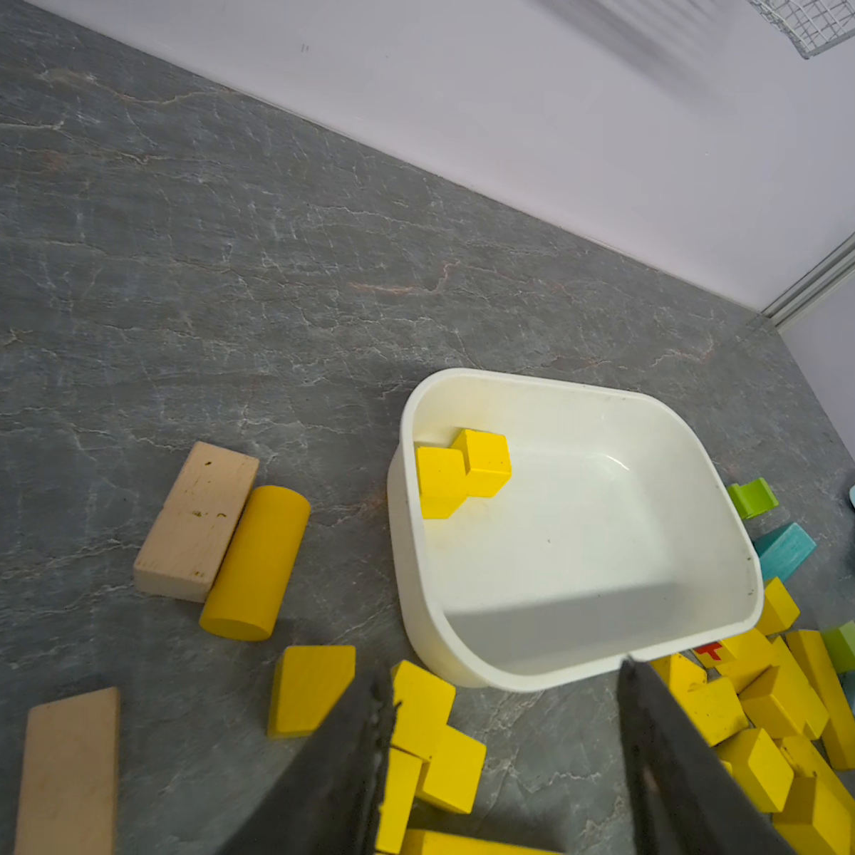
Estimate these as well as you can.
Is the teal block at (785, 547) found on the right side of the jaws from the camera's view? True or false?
True.

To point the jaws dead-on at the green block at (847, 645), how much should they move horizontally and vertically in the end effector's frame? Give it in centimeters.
Right: 29.1 cm and down: 24.6 cm.

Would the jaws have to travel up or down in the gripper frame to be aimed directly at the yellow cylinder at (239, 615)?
Down.

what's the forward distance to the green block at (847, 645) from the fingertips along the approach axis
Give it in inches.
8.4 in.

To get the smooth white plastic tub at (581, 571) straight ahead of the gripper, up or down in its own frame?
Down.

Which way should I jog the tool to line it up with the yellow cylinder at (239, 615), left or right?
Left.

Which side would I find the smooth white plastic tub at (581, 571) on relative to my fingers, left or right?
Right.

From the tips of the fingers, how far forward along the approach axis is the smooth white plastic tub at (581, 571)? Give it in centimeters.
19.0 cm.

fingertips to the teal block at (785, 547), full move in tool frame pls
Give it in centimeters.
Right: 25.4 cm, down: 19.4 cm and forward: 26.6 cm.

